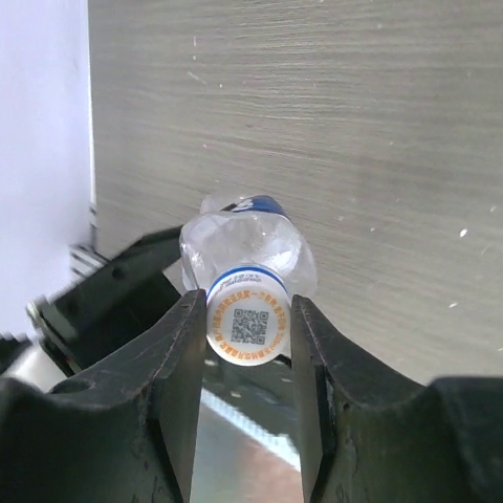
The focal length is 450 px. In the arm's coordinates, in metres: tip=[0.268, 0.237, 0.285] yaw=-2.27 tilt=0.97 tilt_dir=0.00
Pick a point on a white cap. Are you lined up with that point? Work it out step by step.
White cap: at (249, 304)
Where the gripper would land, going straight down: (247, 304)
Offset right in the picture ≈ 0.005 m
Offset up in the picture ≈ 0.002 m
Picture right, in the arm's axes = (cos(yaw), sin(yaw)) = (cos(-2.27), sin(-2.27)) = (-0.644, -0.765)
Picture up, in the arm's axes = (-sin(yaw), cos(yaw)) = (0.765, -0.644)
Move = offset right · picture right + offset up · picture up = 0.005 · (-0.644, -0.765) + 0.002 · (0.765, -0.644) = (-0.002, -0.005) m
Target = tip + move = (0.268, 0.237) + (-0.002, -0.005) = (0.266, 0.232) m
Length of the move = √((-0.002)² + (-0.005)²) = 0.005 m
Lined up (within 0.02 m)? 0.005 < 0.02, so yes
